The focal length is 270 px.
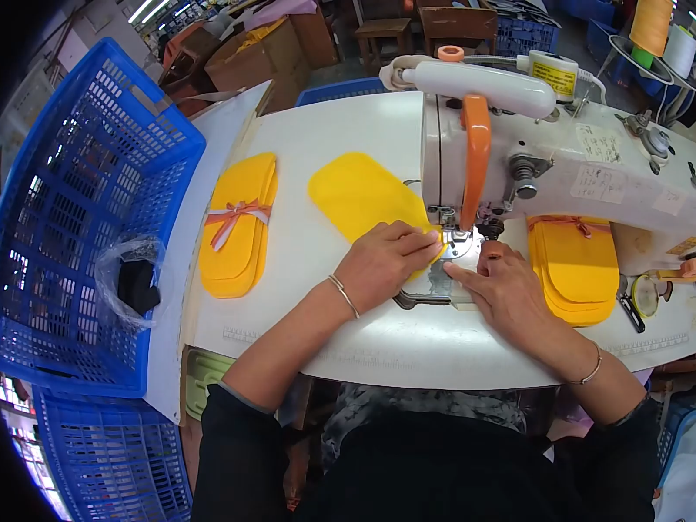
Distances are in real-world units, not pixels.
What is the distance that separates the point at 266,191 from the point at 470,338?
15.19 inches

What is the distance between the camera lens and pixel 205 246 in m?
0.419

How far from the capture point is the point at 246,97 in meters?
0.626

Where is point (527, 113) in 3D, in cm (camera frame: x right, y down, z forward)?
(8.6, -7.5, 9.6)

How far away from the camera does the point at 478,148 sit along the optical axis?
10.8 centimetres

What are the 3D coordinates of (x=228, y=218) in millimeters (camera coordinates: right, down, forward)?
(-206, -71, 421)

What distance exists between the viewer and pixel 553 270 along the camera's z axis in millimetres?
248

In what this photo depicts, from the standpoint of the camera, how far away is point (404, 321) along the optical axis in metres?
0.320

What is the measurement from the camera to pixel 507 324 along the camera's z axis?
239 mm

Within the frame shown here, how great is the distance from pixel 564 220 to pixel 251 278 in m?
0.447

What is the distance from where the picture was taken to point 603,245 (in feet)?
0.739

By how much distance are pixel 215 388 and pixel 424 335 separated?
282 mm

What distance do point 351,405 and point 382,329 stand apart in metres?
0.260

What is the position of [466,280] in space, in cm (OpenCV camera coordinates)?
(13.4, 2.2, 28.5)

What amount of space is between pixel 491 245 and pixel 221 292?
396 millimetres

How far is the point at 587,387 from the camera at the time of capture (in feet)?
0.593

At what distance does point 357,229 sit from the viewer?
0.371m
